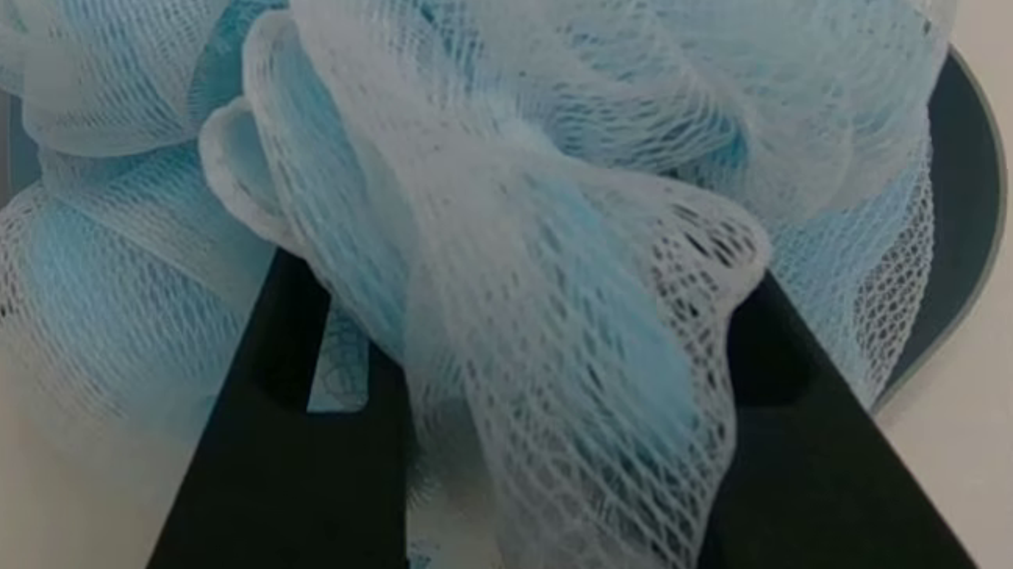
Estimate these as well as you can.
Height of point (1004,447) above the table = 0.0 inches
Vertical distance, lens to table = 7.4 inches
